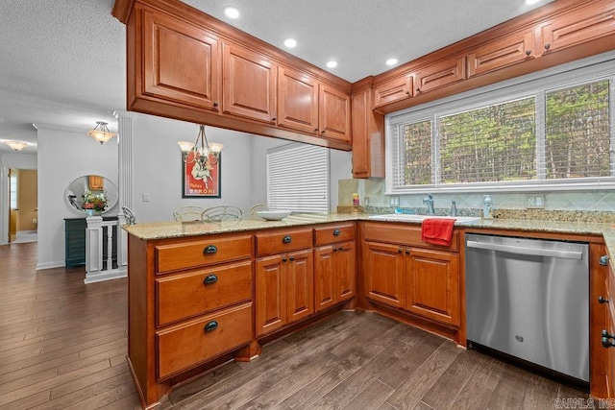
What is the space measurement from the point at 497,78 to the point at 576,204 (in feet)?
3.90

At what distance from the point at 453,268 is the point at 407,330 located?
692 millimetres

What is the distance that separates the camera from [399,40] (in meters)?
2.35

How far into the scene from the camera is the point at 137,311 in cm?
165

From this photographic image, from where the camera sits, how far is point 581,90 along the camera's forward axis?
6.84ft

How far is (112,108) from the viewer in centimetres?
403

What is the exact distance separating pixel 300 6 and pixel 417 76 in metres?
1.36

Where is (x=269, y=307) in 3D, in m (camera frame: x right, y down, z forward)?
(-0.28, 0.77, 2.03)

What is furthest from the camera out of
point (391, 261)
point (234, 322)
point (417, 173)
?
point (417, 173)

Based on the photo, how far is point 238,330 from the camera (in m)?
1.84

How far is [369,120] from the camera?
122 inches

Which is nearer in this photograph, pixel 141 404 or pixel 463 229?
pixel 141 404

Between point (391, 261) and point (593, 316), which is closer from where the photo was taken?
point (593, 316)

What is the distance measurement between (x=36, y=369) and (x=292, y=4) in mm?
3035

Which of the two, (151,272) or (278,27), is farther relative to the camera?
(278,27)

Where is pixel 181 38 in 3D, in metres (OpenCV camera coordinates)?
(-0.88, -1.15, 1.89)

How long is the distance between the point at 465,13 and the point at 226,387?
3.03 meters

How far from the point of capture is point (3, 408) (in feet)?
4.86

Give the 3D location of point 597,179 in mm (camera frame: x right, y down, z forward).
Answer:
(2135, -191, 2010)

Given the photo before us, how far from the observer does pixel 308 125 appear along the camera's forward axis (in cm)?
275

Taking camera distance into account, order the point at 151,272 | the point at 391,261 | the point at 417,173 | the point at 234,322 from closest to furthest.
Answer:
1. the point at 151,272
2. the point at 234,322
3. the point at 391,261
4. the point at 417,173

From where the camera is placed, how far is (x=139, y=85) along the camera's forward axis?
5.67 ft

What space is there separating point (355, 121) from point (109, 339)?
3173 mm
